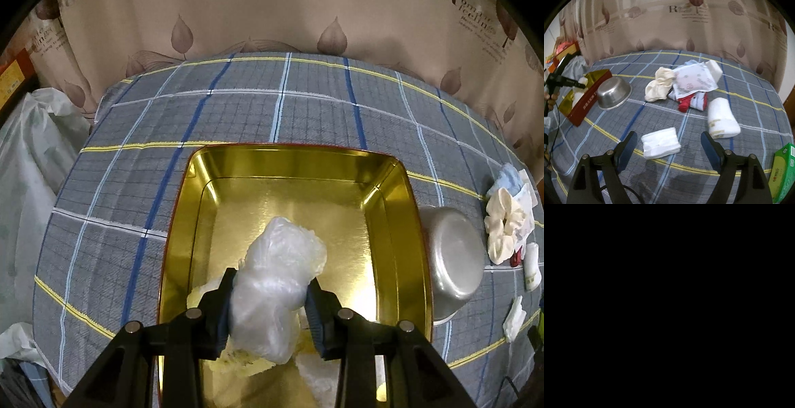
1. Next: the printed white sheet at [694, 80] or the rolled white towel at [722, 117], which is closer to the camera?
The rolled white towel.
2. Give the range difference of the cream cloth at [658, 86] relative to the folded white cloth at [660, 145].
0.072 m.
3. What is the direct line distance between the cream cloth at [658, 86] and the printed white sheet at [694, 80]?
0.083 m.
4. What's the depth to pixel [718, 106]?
0.170 m.
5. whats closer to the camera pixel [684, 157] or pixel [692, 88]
Pixel [684, 157].
